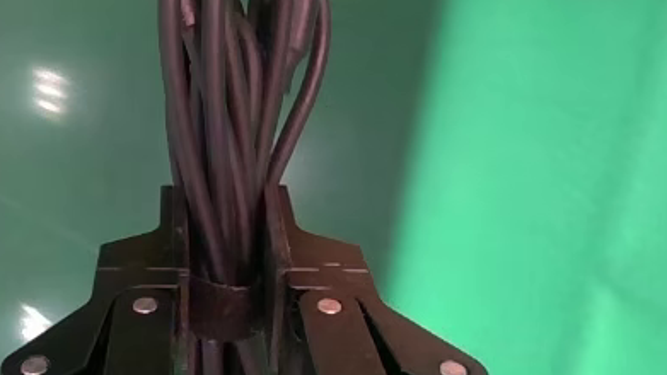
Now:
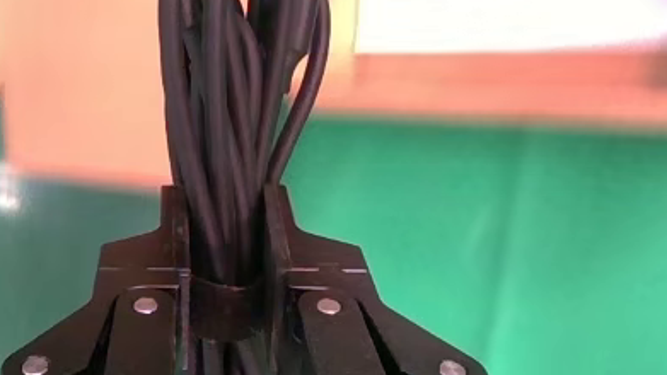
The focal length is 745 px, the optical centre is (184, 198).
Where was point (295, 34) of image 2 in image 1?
on the gripper
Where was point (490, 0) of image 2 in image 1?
out of view
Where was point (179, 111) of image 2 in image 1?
on the gripper
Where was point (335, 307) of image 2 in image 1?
on the gripper
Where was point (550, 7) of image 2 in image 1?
out of view
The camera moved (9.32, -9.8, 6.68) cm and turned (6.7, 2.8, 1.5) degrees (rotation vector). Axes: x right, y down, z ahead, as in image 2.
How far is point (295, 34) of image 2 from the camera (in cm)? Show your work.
Same point in image 1: it moves with the camera, so can't triangulate
Depth ≈ 15.0 cm
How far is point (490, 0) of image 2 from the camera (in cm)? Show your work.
Same point in image 1: out of view, so can't triangulate
Depth ≈ 30.3 cm
